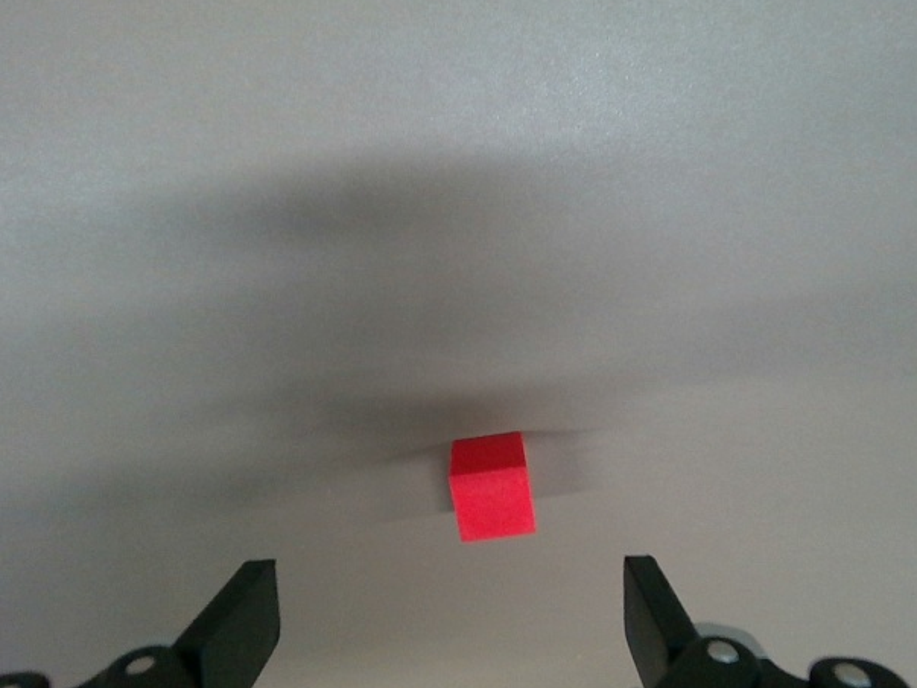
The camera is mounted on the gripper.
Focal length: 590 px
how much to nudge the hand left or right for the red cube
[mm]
12 millimeters right
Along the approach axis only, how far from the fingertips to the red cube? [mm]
~96 millimeters
